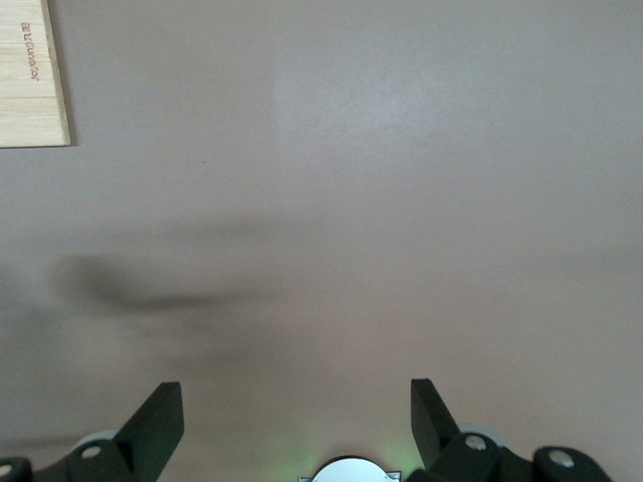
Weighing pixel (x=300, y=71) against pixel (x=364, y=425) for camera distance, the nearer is pixel (x=300, y=71).
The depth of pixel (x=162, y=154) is 56 centimeters.
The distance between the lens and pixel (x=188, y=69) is 54 centimeters.
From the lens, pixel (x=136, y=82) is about 54 centimeters away.
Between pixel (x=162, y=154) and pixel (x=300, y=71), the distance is 23 centimeters.
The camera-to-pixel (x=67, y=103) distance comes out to 54 centimeters.
